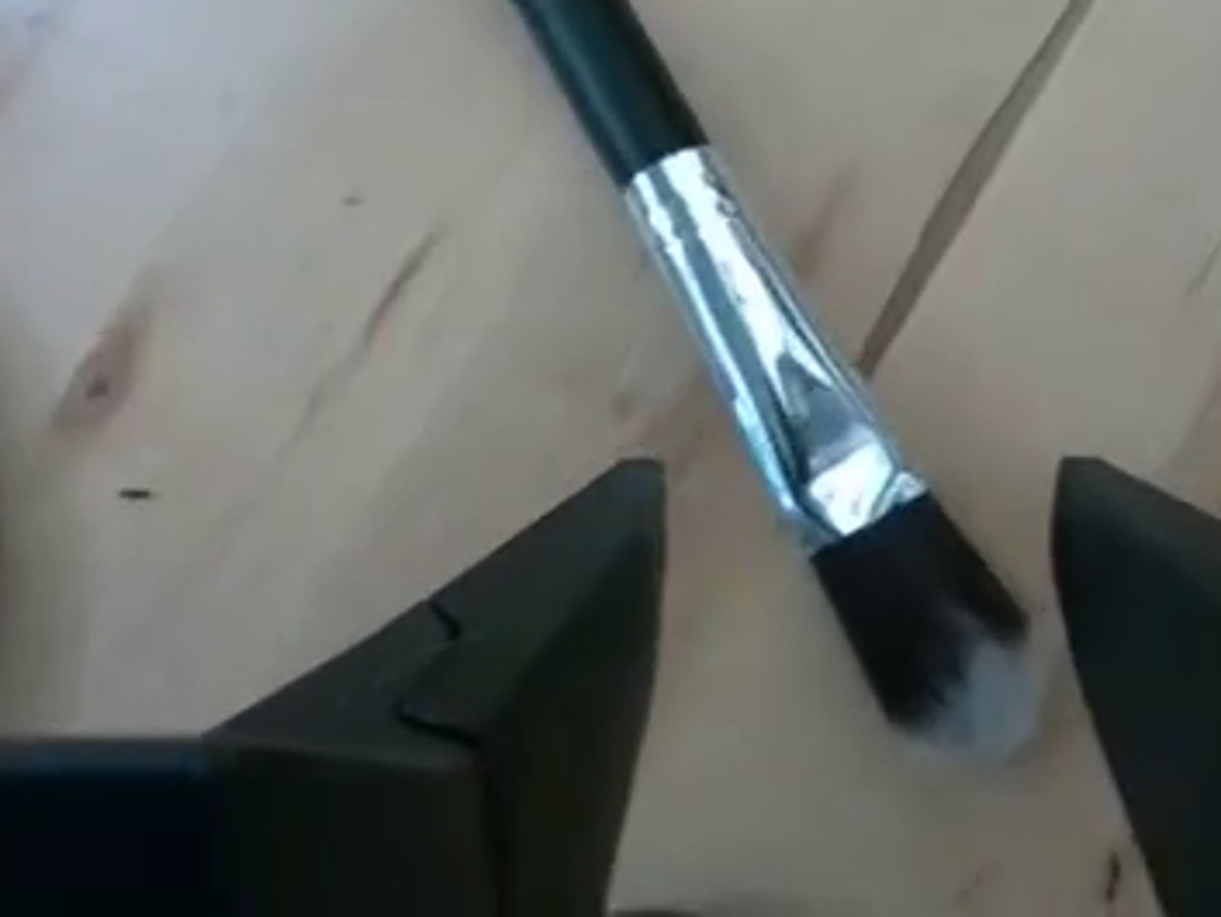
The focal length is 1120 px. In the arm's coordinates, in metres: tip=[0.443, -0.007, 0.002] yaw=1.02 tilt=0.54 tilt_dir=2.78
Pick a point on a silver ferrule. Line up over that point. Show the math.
Silver ferrule: at (818, 444)
Going straight down, the gripper lands at: (869, 500)
Gap right in the image ≈ -0.005 m
Gap up in the image ≈ 0.005 m
Image right, in the arm's axes = (cos(yaw), sin(yaw)) = (cos(1.02), sin(1.02)) = (0.523, 0.852)
Image up, in the arm's axes = (-sin(yaw), cos(yaw)) = (-0.852, 0.523)
Move = gap right × image right + gap up × image up = -0.005 × (0.523, 0.852) + 0.005 × (-0.852, 0.523) = (-0.007, -0.002) m
Goal = tip + move = (0.443, -0.007) + (-0.007, -0.002) = (0.436, -0.009) m
Length of the move = √((-0.007)² + (-0.002)²) = 0.007 m
Already lined up (within 0.02 m)? 0.007 < 0.02, so yes
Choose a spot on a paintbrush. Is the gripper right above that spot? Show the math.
Paintbrush: at (935, 624)
Going straight down, the gripper lands at: (869, 500)
Gap right in the image ≈ 0.007 m
Gap up in the image ≈ -0.013 m
Image right, in the arm's axes = (cos(yaw), sin(yaw)) = (cos(1.02), sin(1.02)) = (0.523, 0.852)
Image up, in the arm's axes = (-sin(yaw), cos(yaw)) = (-0.852, 0.523)
Move = gap right × image right + gap up × image up = 0.007 × (0.523, 0.852) + (-0.013) × (-0.852, 0.523) = (0.015, -0.001) m
Goal = tip + move = (0.443, -0.007) + (0.015, -0.001) = (0.458, -0.008) m
Length of the move = √(0.015² + (-0.001)²) = 0.015 m
Lined up (within 0.02 m)? 0.015 < 0.02, so yes
